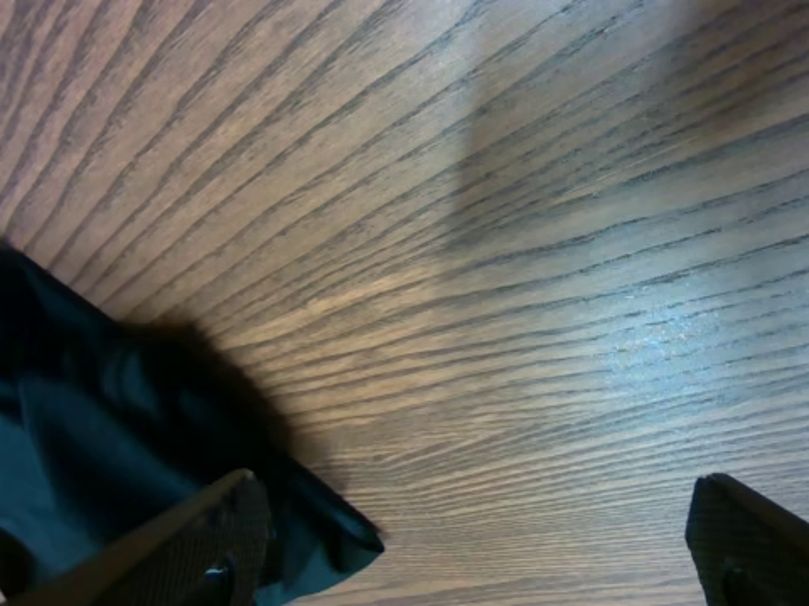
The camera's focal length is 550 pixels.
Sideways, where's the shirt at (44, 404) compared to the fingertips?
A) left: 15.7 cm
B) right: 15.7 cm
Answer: A) left: 15.7 cm
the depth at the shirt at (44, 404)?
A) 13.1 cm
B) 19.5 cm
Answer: B) 19.5 cm
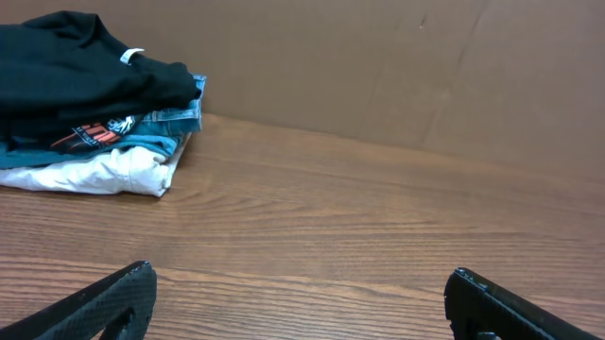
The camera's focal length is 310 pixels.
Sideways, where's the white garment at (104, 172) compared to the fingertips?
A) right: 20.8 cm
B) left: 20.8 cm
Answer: B) left: 20.8 cm
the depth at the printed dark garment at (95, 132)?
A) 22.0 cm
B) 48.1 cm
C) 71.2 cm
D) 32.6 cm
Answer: D) 32.6 cm
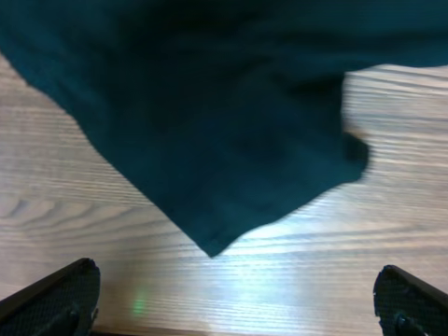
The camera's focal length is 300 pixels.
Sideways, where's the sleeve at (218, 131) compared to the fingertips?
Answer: left: 1.3 cm
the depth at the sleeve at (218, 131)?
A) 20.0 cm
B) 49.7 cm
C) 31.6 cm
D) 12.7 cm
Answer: A) 20.0 cm
